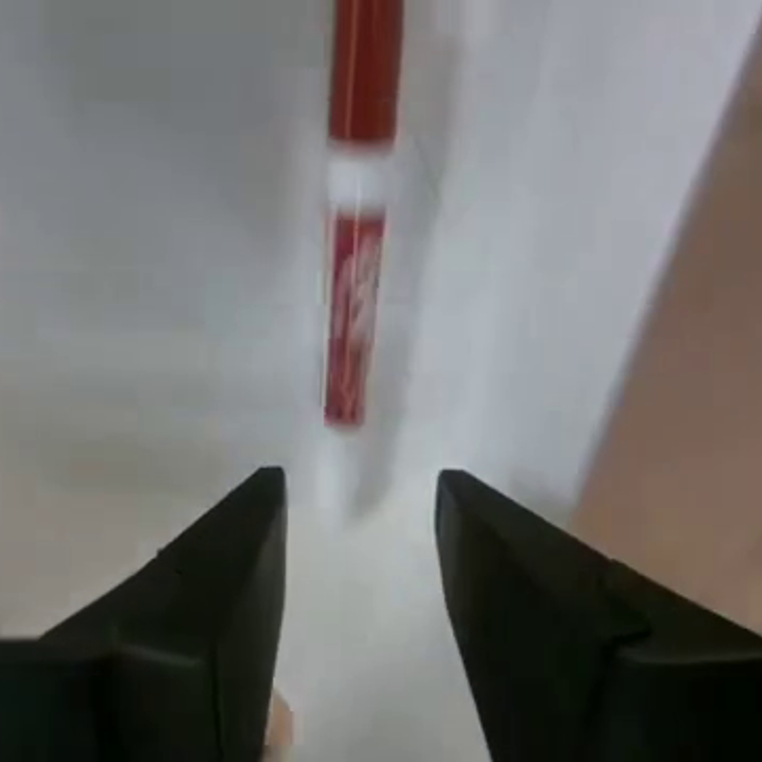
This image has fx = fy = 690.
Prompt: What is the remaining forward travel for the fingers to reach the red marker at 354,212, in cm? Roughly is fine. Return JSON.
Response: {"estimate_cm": 4}

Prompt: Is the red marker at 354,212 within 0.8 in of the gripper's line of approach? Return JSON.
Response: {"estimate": false}

